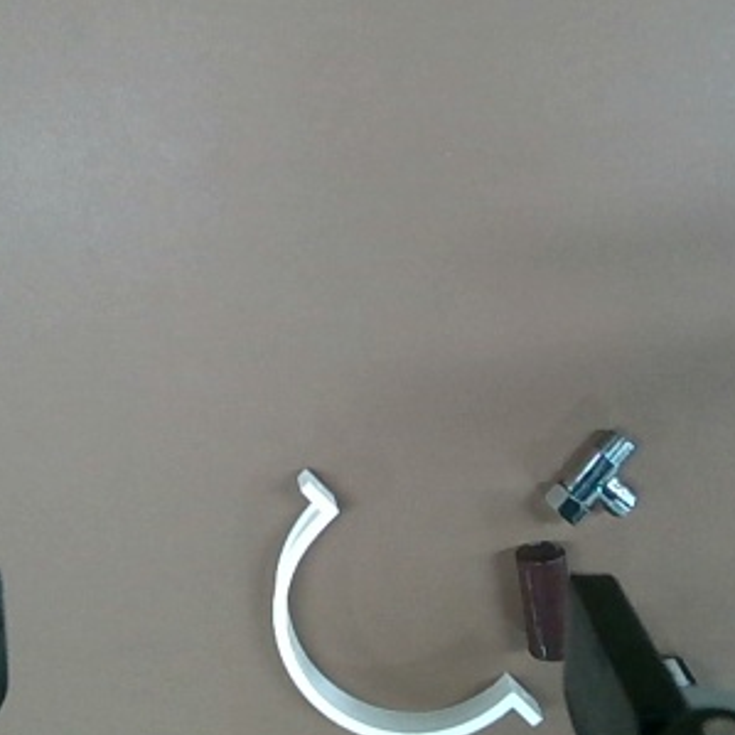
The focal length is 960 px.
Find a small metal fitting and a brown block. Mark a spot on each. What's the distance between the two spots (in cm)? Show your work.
Small metal fitting: pixel (598, 478), depth ≈ 54.5 cm
Brown block: pixel (539, 601), depth ≈ 54.7 cm
Offset across the image ≈ 7.9 cm
Depth offset = 54.7 − 54.5 = 0.2 cm
Total distance = √(offset across the image² + depth offset²) = √(7.9² + 0.2²) = 7.9 cm
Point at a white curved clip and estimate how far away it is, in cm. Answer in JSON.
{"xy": [392, 728], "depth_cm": 55.8}
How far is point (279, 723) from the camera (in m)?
0.573
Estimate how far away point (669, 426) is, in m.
0.564
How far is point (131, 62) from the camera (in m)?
0.543
